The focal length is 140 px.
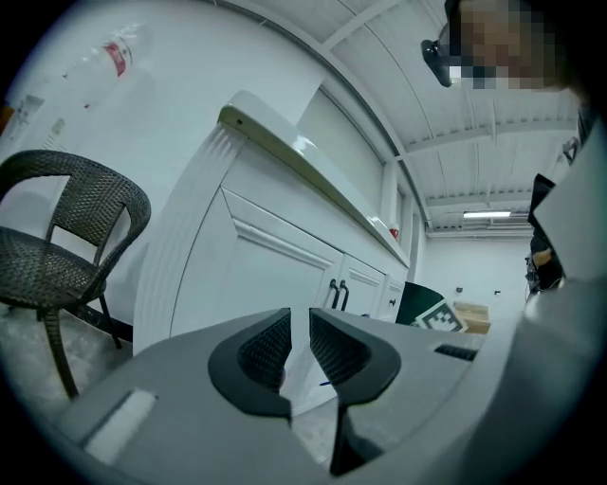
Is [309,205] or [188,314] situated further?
[309,205]

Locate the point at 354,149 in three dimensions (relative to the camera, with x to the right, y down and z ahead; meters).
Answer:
(0.658, -1.131, 1.573)

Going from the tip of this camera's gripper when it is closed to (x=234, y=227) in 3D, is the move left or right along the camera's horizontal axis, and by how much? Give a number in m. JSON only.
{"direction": "left", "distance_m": 0.101}

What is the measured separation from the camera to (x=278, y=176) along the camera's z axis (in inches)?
8.91

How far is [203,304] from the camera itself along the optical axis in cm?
16.1

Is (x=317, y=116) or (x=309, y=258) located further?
(x=317, y=116)

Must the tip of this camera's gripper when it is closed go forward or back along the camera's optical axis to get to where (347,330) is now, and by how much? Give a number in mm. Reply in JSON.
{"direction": "back", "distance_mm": 38}

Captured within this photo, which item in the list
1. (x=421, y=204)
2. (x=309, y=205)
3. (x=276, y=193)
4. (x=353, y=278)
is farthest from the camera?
(x=421, y=204)

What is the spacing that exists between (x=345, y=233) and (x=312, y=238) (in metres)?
0.108

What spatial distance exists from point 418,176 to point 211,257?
3.460m

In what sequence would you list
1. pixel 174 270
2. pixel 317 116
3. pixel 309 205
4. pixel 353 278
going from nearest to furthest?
pixel 174 270 < pixel 309 205 < pixel 353 278 < pixel 317 116

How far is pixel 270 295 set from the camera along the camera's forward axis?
0.226 metres

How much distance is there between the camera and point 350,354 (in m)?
0.064

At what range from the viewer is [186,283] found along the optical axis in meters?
0.148

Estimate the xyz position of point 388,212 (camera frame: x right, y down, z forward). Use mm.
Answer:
(1190, -362, 1783)

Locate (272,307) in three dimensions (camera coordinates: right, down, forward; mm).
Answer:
(-50, 117, 228)

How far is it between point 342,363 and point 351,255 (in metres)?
0.308

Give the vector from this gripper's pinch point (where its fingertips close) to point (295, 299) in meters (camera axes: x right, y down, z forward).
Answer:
(-0.020, 0.061, 0.147)

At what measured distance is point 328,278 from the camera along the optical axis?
1.015 ft

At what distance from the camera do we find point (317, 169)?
0.766ft

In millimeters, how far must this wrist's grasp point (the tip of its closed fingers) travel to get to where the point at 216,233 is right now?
149

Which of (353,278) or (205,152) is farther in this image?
(353,278)

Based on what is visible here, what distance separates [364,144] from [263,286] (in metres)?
2.323

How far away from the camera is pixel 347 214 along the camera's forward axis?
34.2cm

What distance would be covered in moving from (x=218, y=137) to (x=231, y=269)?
192 millimetres

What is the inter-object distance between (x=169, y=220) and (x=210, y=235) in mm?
55

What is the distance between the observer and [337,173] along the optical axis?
0.269m
